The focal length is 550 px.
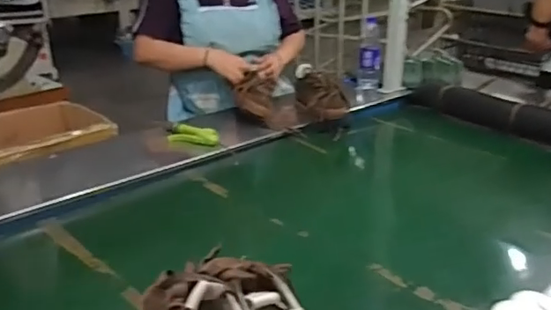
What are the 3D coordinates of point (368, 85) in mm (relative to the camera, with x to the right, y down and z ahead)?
(306, -227, 1790)

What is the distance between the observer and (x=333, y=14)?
2.250 m

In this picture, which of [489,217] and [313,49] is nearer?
[489,217]

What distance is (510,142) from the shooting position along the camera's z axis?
4.970 ft

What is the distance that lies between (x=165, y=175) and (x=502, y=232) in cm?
98.1

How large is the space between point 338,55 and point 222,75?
75.4 cm

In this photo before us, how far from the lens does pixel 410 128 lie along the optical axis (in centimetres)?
171.7

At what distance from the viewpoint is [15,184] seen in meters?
1.606

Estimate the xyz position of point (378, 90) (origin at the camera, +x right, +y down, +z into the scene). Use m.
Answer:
(0.337, -0.211, 1.769)

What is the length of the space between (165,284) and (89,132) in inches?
27.91

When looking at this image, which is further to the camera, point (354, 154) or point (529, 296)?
point (354, 154)

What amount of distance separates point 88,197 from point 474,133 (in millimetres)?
1089

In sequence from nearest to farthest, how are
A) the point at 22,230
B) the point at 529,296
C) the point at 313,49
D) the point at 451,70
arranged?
1. the point at 529,296
2. the point at 22,230
3. the point at 451,70
4. the point at 313,49

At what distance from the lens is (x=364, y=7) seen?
212.2 centimetres

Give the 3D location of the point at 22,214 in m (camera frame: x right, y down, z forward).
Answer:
(-0.455, 0.107, 1.044)

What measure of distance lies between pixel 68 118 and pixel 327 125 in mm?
765

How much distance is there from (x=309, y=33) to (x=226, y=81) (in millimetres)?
753

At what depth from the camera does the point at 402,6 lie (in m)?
1.684

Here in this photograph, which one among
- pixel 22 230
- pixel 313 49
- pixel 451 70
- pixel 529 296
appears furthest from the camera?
pixel 313 49

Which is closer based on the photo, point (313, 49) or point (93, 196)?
point (93, 196)

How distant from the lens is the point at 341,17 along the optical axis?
7.084 feet

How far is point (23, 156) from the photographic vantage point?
130.8 centimetres

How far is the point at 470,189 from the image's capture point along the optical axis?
165.2 cm
